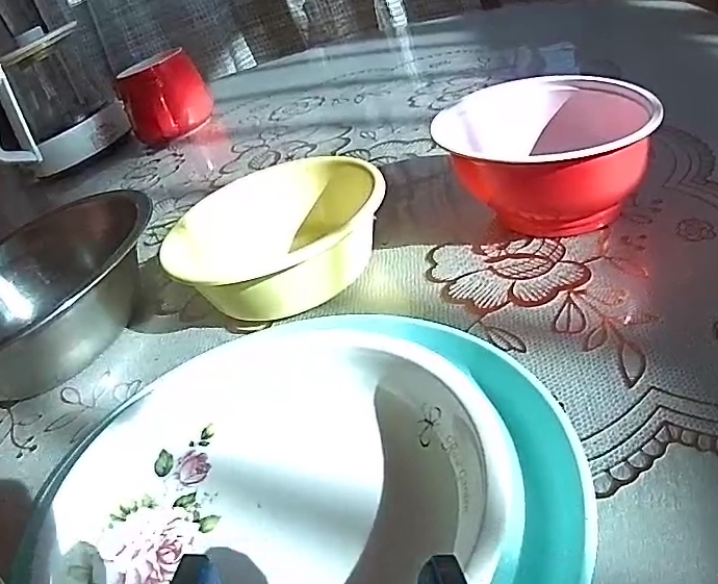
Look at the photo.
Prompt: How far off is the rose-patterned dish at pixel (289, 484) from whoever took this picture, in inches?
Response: I'd estimate 8.2 in.

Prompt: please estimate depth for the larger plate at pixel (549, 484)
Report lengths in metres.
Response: That's 0.176 m.

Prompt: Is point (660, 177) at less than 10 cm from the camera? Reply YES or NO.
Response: NO.

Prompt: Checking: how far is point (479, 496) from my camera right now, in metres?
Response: Maybe 0.158 m.

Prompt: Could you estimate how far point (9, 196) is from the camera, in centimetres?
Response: It's 73.3 cm away.

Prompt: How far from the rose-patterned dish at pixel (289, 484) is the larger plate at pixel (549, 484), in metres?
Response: ~0.087 m

